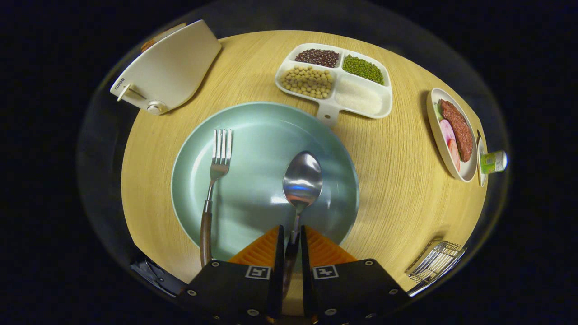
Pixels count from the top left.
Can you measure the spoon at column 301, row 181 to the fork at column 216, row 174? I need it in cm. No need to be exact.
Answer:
10
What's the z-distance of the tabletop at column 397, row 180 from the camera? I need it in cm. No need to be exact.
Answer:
16
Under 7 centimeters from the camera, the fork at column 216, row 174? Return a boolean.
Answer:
False
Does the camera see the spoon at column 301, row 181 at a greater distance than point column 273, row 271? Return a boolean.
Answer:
True
